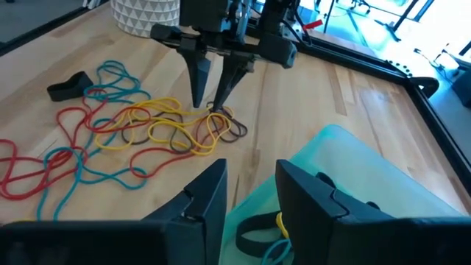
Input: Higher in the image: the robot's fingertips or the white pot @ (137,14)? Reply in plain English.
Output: The white pot @ (137,14) is higher in the image.
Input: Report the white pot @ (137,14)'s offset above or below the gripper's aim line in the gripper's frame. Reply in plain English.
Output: Estimate: 0.100 metres up.
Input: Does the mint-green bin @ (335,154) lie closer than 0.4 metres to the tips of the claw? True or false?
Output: true
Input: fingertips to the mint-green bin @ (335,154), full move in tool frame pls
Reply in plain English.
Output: Move the gripper 0.139 metres right, 0.102 metres down and 0.223 metres forward.
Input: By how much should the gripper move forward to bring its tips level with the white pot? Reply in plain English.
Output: The white pot: 0.368 metres.
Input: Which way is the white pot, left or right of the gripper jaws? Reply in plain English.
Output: The white pot? left.
